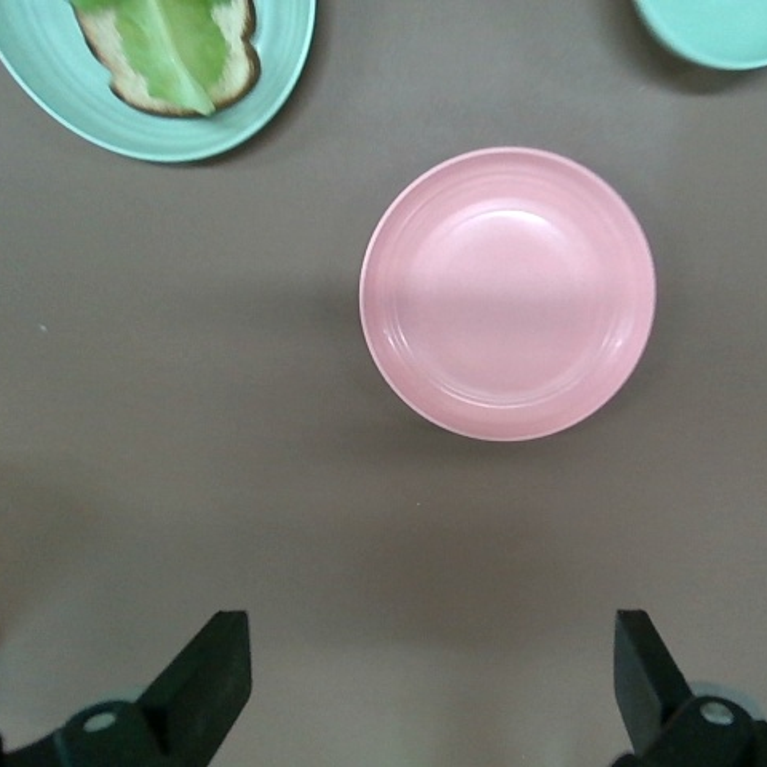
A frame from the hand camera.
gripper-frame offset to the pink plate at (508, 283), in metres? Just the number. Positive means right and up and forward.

(0.034, 0.112, 0.274)

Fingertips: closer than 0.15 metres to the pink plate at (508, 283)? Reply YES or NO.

NO.

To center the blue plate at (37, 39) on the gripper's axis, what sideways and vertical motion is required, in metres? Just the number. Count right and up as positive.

(-0.252, 0.255)

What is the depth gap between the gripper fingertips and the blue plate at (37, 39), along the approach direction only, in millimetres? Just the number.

229

